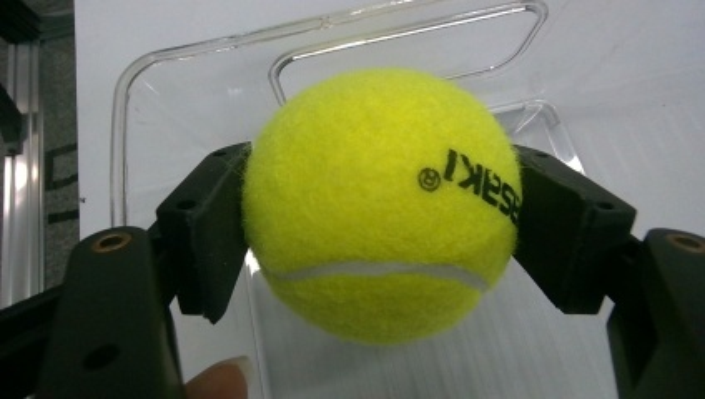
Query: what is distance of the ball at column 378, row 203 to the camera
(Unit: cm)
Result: 7.4 cm
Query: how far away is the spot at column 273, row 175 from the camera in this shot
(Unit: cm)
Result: 8.4 cm
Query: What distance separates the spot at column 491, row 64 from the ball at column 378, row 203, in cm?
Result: 13.2 cm
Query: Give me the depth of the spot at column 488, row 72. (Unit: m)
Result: 0.171 m
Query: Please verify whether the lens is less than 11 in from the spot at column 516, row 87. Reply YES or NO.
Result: YES
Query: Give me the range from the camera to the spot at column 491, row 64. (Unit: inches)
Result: 6.8 in
